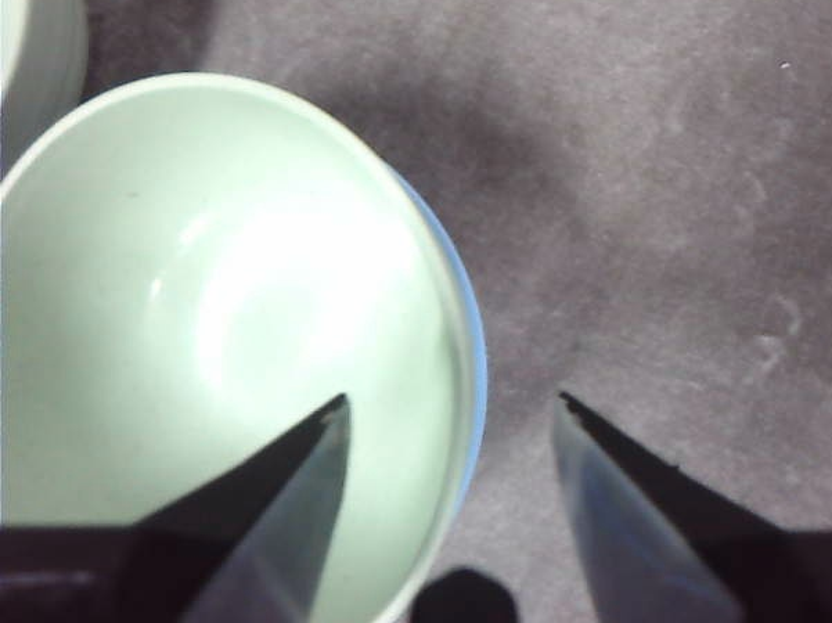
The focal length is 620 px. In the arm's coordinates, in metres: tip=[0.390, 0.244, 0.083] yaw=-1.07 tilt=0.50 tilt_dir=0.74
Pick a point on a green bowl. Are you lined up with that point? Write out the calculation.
Green bowl: at (220, 332)
Going straight down, the gripper lands at: (453, 409)
Error right in the image ≈ -0.079 m
Error up in the image ≈ 0.017 m
Image right, in the arm's axes = (cos(yaw), sin(yaw)) = (cos(-1.07), sin(-1.07)) = (0.480, -0.877)
Image up, in the arm's axes = (-sin(yaw), cos(yaw)) = (0.877, 0.480)
Move = error right × image right + error up × image up = -0.079 × (0.480, -0.877) + 0.017 × (0.877, 0.480) = (-0.023, 0.077) m
Goal = tip + move = (0.390, 0.244) + (-0.023, 0.077) = (0.367, 0.321) m
Length of the move = √((-0.023)² + 0.077²) = 0.080 m
Lined up (within 0.02 m)? 0.080 ≥ 0.02, so no
